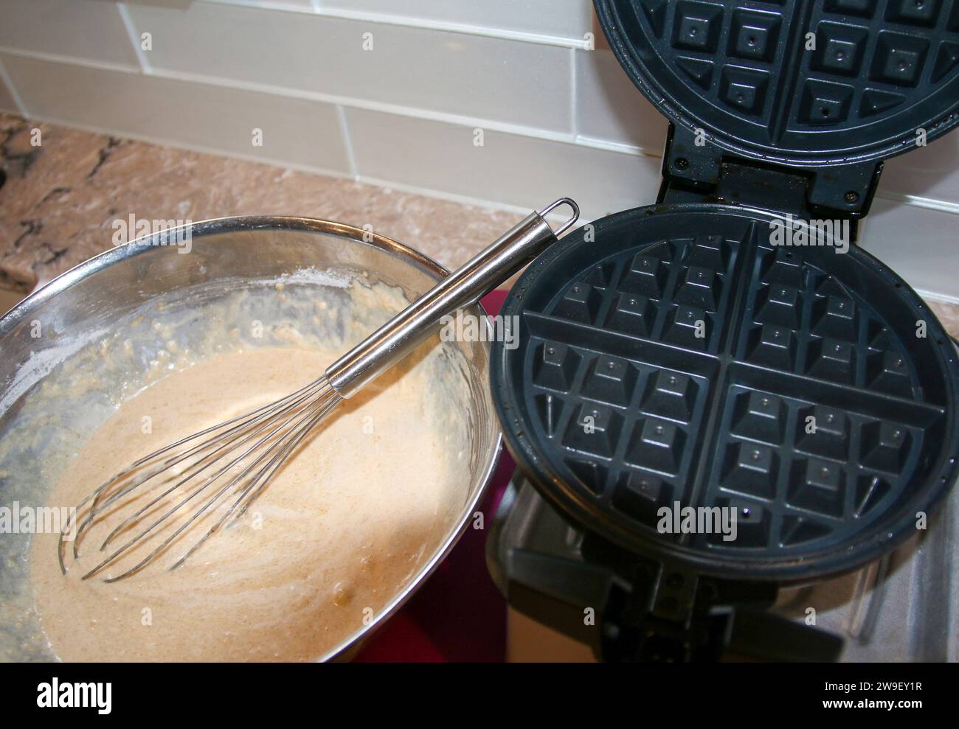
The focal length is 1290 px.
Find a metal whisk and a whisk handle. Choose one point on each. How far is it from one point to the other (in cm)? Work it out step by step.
Metal whisk: at (280, 424), depth ≈ 54.5 cm
Whisk handle: at (445, 301), depth ≈ 49.9 cm
Gap across the image ≈ 8.6 cm
Depth gap = 54.5 - 49.9 = 4.6 cm
Straight-line distance = √(gap across the image² + depth gap²) = √(8.6² + 4.6²) = 9.8 cm
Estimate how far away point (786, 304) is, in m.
0.48
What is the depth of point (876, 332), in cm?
47.8
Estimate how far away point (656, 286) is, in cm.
49.5
